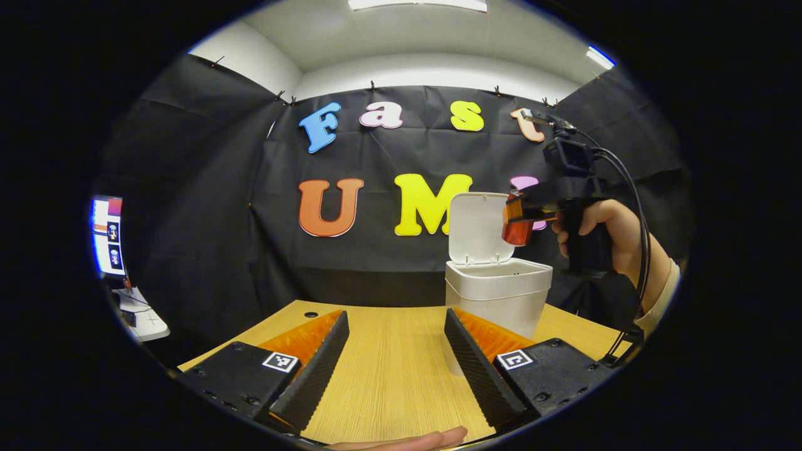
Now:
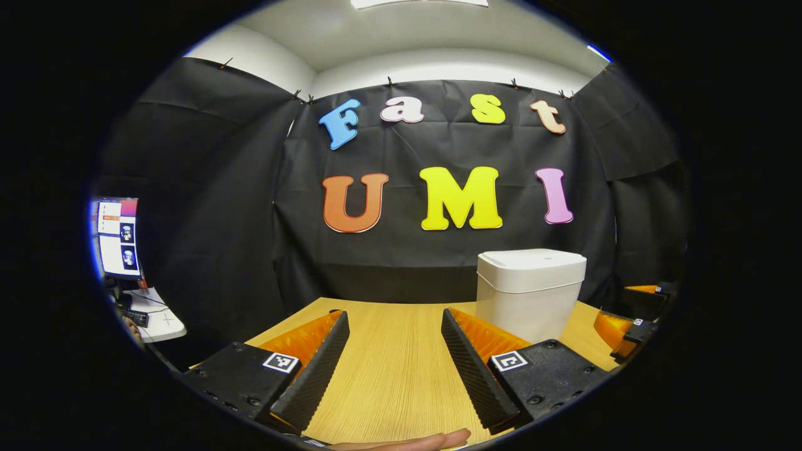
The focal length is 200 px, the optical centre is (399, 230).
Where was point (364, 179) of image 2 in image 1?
[340, 184]
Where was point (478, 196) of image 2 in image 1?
[451, 203]
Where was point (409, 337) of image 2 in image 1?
[380, 340]
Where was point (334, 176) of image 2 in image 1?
[311, 180]
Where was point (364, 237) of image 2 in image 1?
[338, 241]
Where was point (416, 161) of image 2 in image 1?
[392, 167]
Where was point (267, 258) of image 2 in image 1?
[243, 260]
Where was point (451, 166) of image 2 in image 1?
[426, 173]
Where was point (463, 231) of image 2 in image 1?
[435, 237]
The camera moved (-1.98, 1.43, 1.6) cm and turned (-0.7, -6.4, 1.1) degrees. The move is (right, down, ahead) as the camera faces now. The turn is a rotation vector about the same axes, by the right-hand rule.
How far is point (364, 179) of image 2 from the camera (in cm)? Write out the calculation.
Match in image 1: (340, 184)
Lens distortion: too large to triangulate
Depth by eye: about 83.9 cm
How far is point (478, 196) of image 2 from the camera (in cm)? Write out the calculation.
Match in image 1: (451, 203)
Lens distortion: small
Without the rotation = (451, 203) rotated by (0.7, 6.4, -1.1) degrees = (475, 198)
Disparity in x = 475 - 478 = -3 px, too small to triangulate
Depth by eye: about 78.9 cm
